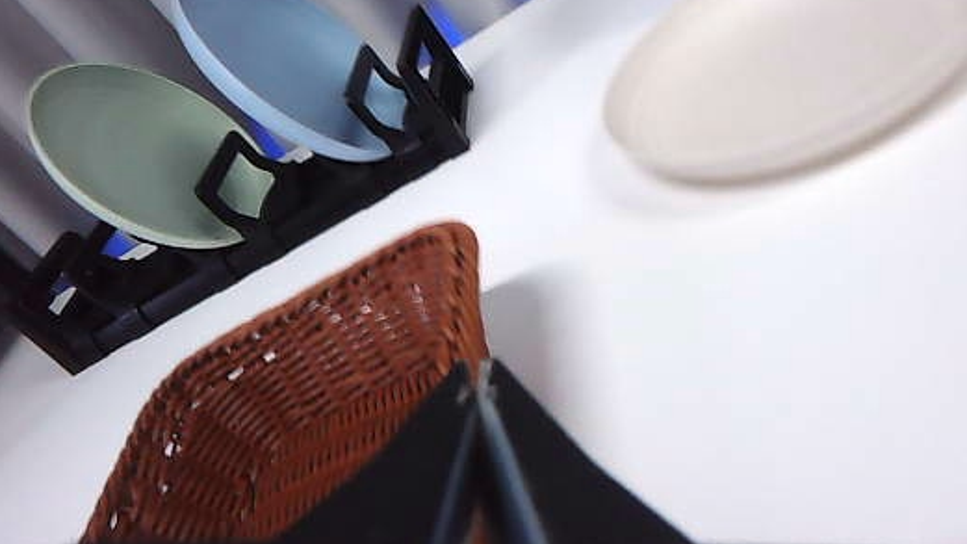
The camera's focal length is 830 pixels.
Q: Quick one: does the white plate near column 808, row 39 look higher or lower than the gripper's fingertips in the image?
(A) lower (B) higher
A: B
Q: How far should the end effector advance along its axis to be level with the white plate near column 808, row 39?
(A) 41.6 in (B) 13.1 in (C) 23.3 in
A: B
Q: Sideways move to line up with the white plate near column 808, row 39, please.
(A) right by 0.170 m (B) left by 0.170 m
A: A
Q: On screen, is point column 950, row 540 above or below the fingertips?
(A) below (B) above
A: A
